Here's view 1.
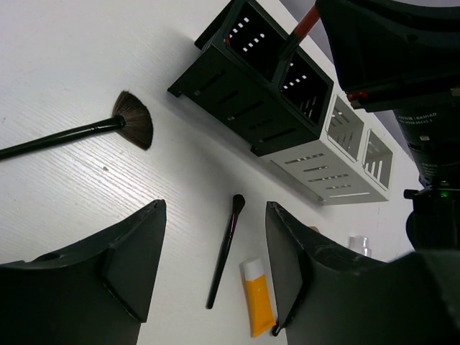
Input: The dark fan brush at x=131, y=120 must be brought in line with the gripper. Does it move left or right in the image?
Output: right
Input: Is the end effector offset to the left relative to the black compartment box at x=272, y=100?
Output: yes
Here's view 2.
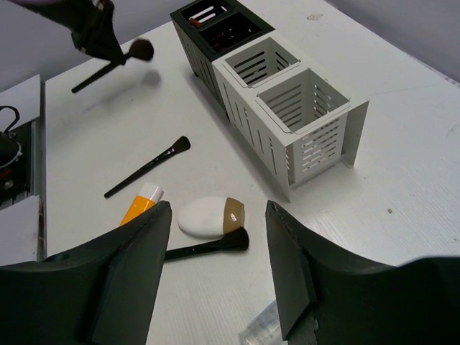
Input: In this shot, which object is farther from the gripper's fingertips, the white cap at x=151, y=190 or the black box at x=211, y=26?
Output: the black box
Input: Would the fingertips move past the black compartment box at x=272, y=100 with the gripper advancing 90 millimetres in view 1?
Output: no
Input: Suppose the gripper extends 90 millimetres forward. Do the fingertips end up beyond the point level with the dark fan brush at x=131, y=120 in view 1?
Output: no
